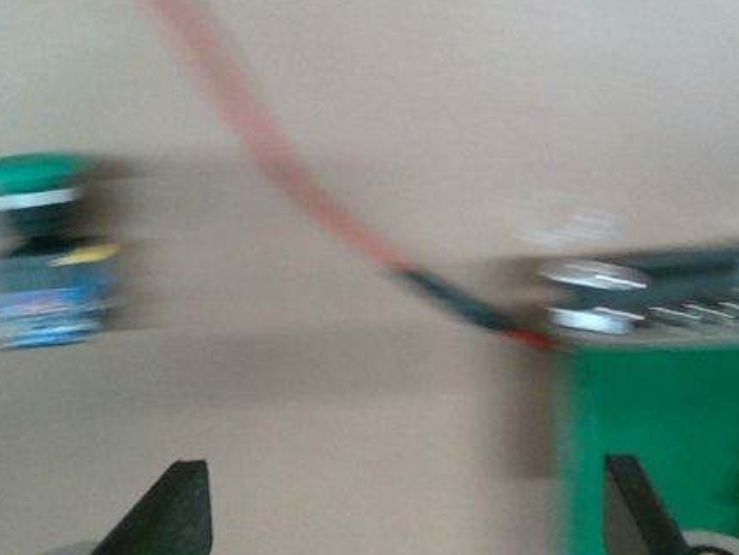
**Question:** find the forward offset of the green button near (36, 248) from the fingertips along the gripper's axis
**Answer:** About 10.9 cm

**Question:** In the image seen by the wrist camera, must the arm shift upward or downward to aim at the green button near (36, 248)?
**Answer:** Up

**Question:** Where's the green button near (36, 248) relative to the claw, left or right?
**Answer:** Left

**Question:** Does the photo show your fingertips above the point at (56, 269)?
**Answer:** No

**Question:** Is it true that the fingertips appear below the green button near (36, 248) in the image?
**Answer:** Yes

